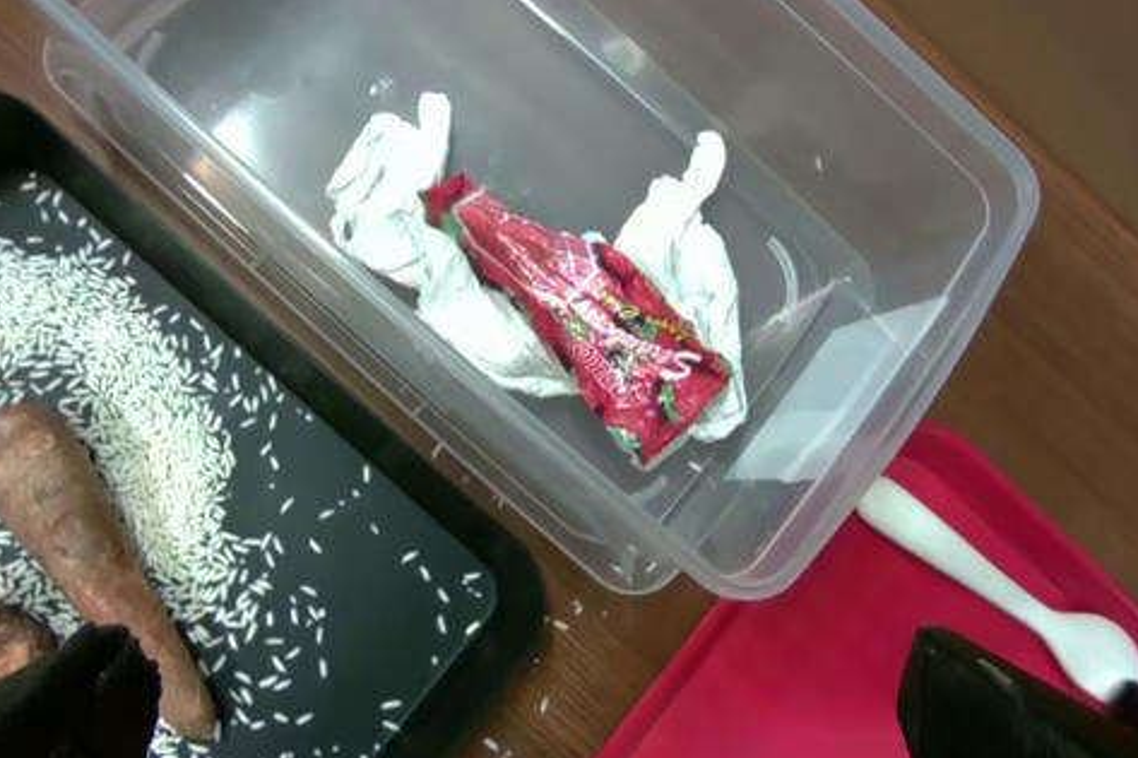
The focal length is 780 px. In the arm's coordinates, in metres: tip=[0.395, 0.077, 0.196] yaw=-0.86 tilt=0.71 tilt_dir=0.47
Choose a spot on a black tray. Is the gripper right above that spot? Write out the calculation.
Black tray: pixel (434, 585)
Where the gripper would land: (412, 609)
Gap right in the image ~ 0.008 m
Gap up in the image ~ 0.008 m
Image right, in the arm's axes = (cos(yaw), sin(yaw)) = (cos(-0.86), sin(-0.86)) = (0.652, -0.758)
Image up, in the arm's axes = (-sin(yaw), cos(yaw)) = (0.758, 0.652)
Move = gap right * image right + gap up * image up = 0.008 * (0.652, -0.758) + 0.008 * (0.758, 0.652) = (0.011, -0.001) m
Goal = tip + move = (0.395, 0.077) + (0.011, -0.001) = (0.406, 0.076) m
Length of the move = sqrt(0.011**2 + (-0.001)**2) = 0.011 m
Lined up (within 0.02 m)? 0.011 < 0.02, so yes
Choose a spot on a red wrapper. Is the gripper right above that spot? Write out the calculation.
Red wrapper: pixel (588, 318)
Where the gripper would land: (412, 609)
Gap right in the image ~ 0.061 m
Gap up in the image ~ 0.107 m
Image right, in the arm's axes = (cos(yaw), sin(yaw)) = (cos(-0.86), sin(-0.86)) = (0.652, -0.758)
Image up, in the arm's axes = (-sin(yaw), cos(yaw)) = (0.758, 0.652)
Move = gap right * image right + gap up * image up = 0.061 * (0.652, -0.758) + 0.107 * (0.758, 0.652) = (0.121, 0.024) m
Goal = tip + move = (0.395, 0.077) + (0.121, 0.024) = (0.516, 0.101) m
Length of the move = sqrt(0.121**2 + 0.024**2) = 0.123 m
Lined up (within 0.02 m)? 0.123 >= 0.02, so no
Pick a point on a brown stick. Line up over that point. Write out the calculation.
Brown stick: pixel (73, 535)
Where the gripper would land: (412, 609)
Gap right in the image ~ -0.111 m
Gap up in the image ~ 0.023 m
Image right, in the arm's axes = (cos(yaw), sin(yaw)) = (cos(-0.86), sin(-0.86)) = (0.652, -0.758)
Image up, in the arm's axes = (-sin(yaw), cos(yaw)) = (0.758, 0.652)
Move = gap right * image right + gap up * image up = -0.111 * (0.652, -0.758) + 0.023 * (0.758, 0.652) = (-0.055, 0.099) m
Goal = tip + move = (0.395, 0.077) + (-0.055, 0.099) = (0.340, 0.176) m
Length of the move = sqrt((-0.055)**2 + 0.099**2) = 0.113 m
Lined up before the move (within 0.02 m)? 0.113 >= 0.02, so no
